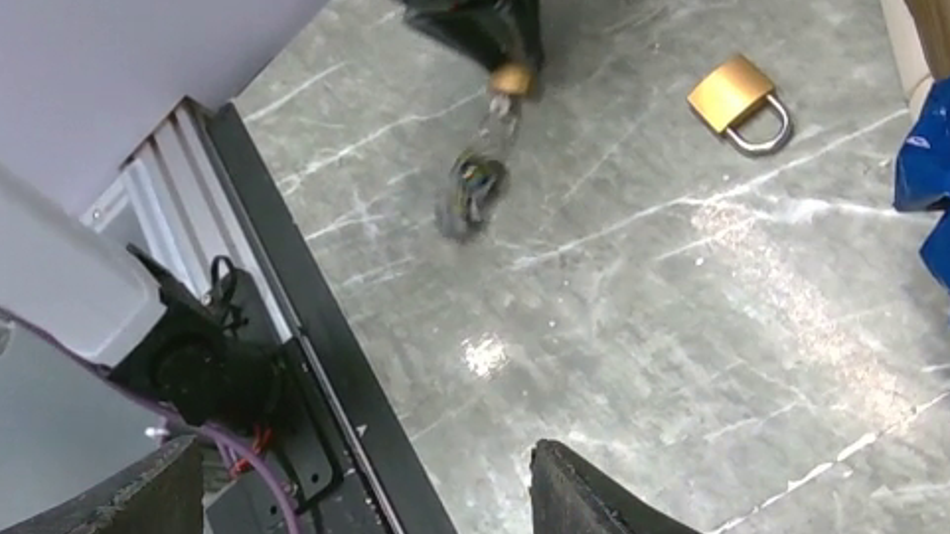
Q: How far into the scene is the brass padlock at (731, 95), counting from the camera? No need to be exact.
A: 43 centimeters
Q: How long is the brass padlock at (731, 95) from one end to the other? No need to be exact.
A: 6 centimeters
